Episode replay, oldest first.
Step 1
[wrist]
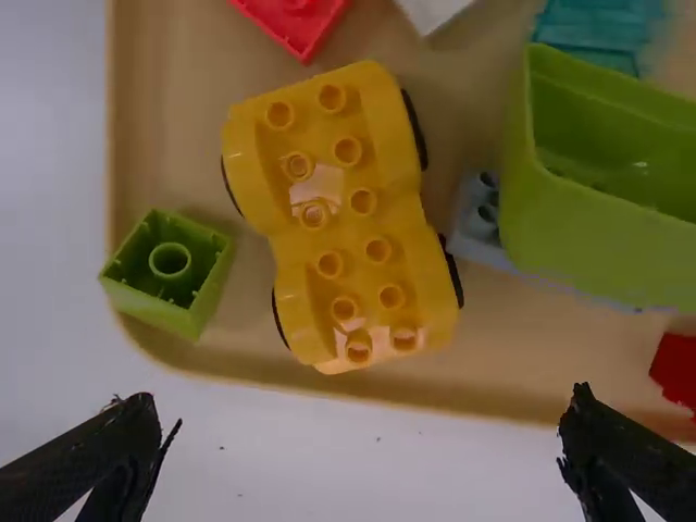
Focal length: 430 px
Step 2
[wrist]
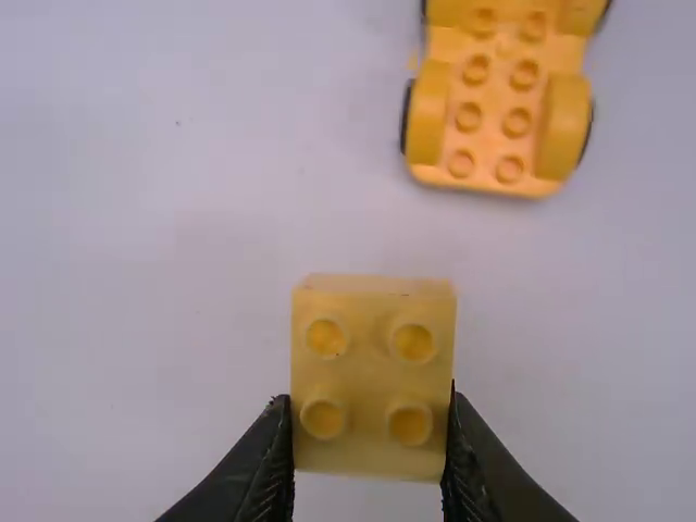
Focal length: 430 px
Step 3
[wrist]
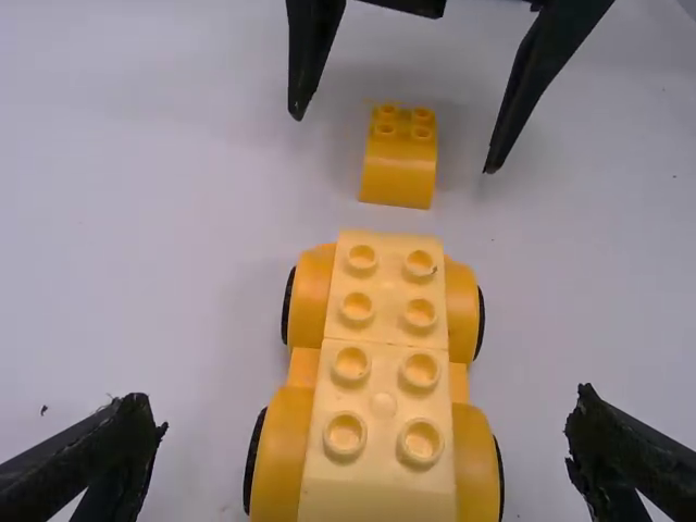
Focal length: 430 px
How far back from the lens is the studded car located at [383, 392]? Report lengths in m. 0.101
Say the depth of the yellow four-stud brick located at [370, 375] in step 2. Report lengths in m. 0.087
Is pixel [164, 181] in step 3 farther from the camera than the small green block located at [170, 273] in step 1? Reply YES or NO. YES
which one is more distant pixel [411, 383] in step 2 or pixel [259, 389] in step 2 pixel [259, 389] in step 2
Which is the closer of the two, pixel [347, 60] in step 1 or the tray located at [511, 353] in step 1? pixel [347, 60] in step 1
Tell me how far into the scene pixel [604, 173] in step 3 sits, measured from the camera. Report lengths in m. 0.220
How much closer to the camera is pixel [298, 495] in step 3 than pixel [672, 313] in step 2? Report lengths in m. 0.060
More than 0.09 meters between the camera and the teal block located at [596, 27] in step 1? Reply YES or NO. YES
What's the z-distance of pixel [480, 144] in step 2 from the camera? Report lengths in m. 0.146
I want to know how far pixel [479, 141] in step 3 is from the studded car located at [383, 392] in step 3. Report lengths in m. 0.173
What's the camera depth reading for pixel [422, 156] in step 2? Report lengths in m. 0.147
